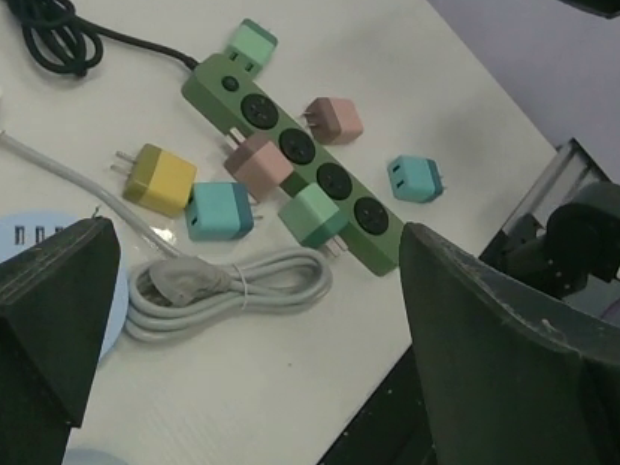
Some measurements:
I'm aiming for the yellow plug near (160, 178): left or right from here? left
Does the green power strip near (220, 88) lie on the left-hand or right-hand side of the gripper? left
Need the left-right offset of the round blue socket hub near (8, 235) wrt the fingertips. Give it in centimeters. left: 16.0
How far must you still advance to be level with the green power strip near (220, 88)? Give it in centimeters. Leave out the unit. 28.4
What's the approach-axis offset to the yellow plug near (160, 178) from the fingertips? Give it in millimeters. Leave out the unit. 181
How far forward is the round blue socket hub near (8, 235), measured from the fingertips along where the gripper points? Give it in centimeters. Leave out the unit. 10.7
